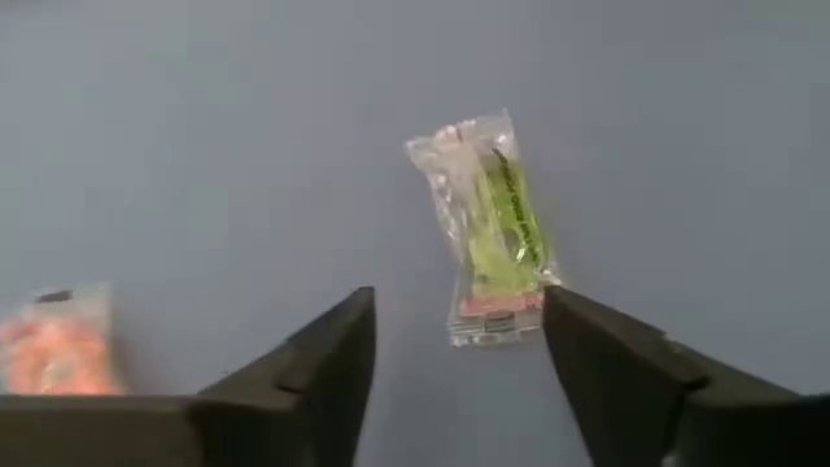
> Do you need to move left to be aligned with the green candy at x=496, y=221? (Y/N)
N.
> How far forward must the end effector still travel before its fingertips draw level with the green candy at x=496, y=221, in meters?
0.04 m.
